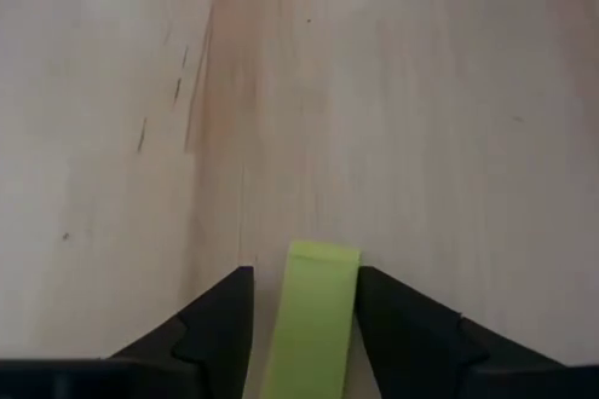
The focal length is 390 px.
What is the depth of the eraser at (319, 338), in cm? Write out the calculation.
Real size ≈ 1.9 cm
Edges: (273, 332), (350, 343)
Size in pixels = √((350 - 273)² + (343 - 332)²) = 78 px
Distance = focal length × real size / size in pixels = 390 × 1.9 / 78 = 9.5 cm
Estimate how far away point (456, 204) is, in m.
0.106
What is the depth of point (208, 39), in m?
0.134
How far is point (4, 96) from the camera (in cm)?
13.8
